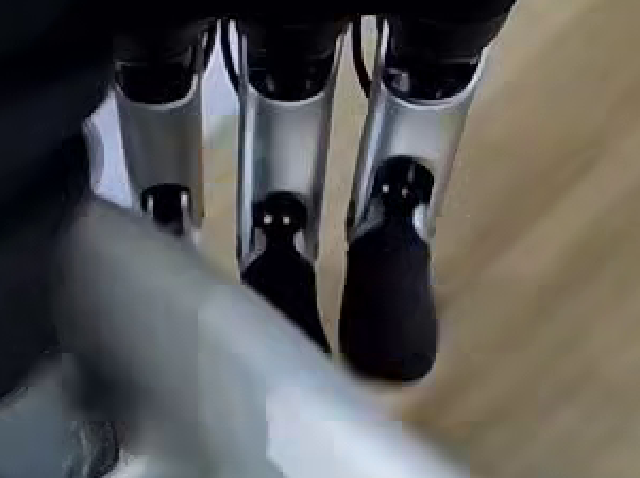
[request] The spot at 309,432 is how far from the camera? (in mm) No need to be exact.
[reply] 102 millimetres
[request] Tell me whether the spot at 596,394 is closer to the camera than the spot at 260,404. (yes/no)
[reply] No
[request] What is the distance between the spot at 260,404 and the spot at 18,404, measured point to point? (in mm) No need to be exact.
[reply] 36 millimetres
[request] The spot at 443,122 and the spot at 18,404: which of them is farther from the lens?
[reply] The spot at 443,122
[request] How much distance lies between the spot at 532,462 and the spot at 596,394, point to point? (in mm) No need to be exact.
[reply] 24 millimetres
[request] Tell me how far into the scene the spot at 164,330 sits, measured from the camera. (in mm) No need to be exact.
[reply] 100 millimetres
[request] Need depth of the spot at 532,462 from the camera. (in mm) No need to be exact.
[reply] 175 millimetres
